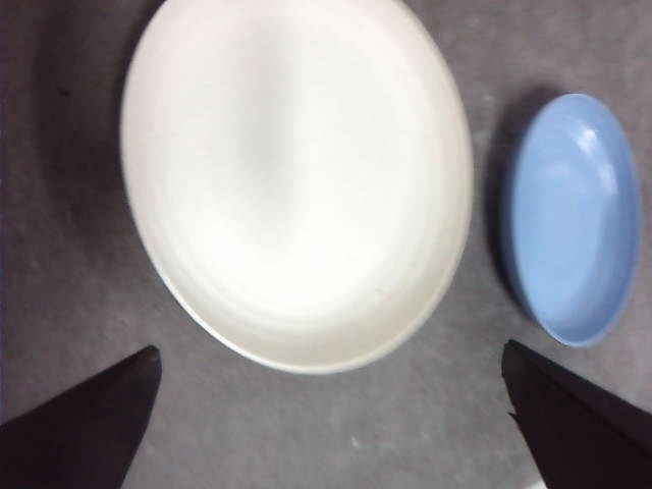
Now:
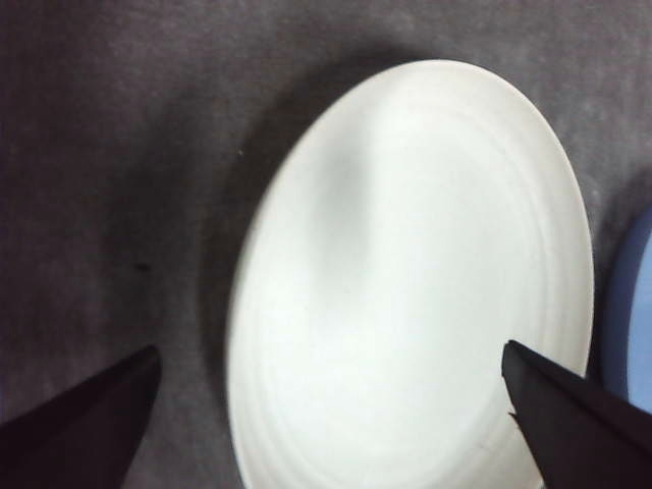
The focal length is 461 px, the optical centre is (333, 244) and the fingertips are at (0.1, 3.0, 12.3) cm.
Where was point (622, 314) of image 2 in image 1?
[510, 194]
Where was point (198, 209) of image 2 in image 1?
[106, 54]
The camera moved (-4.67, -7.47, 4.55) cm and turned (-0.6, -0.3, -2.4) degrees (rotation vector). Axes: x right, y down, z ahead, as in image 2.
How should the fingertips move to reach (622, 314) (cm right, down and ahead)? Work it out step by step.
Match in image 1: (510, 194)
Lens distortion: small
Without the rotation = (510, 194) rotated by (0.6, 0.3, 2.4) degrees = (515, 197)
Shift in y = 197 - 314 = -117 px
Pixels from centre = 197 - 244 = -47 px
Depth = (focal length * move down - pixels from centre * move ahead) / shift = (461 * (-7.47) - (-47) * 4.55) / (-117) = (-3443.67 - (-213.85)) / (-117) = -3229.82 / (-117) = 27.6 cm
Right of the camera = (x - centre x) * depth / focal length = (622 - 333) * 27.6 / 461 = 17.3 cm
Down from the camera = (y - centre y) * depth / focal length = (314 - 244) * 27.6 / 461 = 4.2 cm
From the fingertips = (right, down, depth) - fingertips = (17.3, 4.2, 27.6) - (0.1, 3.0, 12.3) = (17.2, 1.2, 15.3) cm
Would closing now pinch that exact spot? no
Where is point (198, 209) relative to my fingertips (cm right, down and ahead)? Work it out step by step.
Match in image 1: (106, 54)
Lens distortion: small
Without the rotation = (106, 54) rotated by (0.6, 0.3, 2.4) degrees = (116, 39)
Shift in y = 39 - 209 = -170 px
Pixels from centre = 39 - 244 = -205 px
Depth = (focal length * move down - pixels from centre * move ahead) / shift = (461 * (-7.47) - (-205) * 4.55) / (-170) = (-3443.67 - (-932.75)) / (-170) = -2510.92 / (-170) = 14.8 cm
Right of the camera = (x - centre x) * depth / focal length = (198 - 333) * 14.8 / 461 = -4.3 cm
Down from the camera = (y - centre y) * depth / focal length = (209 - 244) * 14.8 / 461 = -1.1 cm
From the fingertips = (right, down, depth) - fingertips = (-4.3, -1.1, 14.8) - (0.1, 3.0, 12.3) = (-4.4, -4.1, 2.5) cm
Would closing now pinch that exact spot? no
